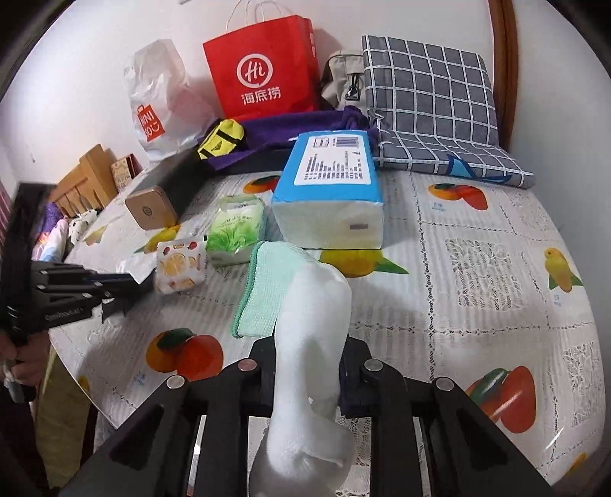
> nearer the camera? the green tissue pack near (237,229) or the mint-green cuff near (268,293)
The mint-green cuff
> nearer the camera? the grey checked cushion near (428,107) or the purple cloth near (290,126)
The grey checked cushion
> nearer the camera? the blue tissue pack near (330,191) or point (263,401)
Point (263,401)
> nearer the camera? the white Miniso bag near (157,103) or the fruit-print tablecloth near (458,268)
The fruit-print tablecloth
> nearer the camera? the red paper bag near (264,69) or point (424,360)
Point (424,360)
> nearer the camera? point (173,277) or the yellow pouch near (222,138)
Point (173,277)
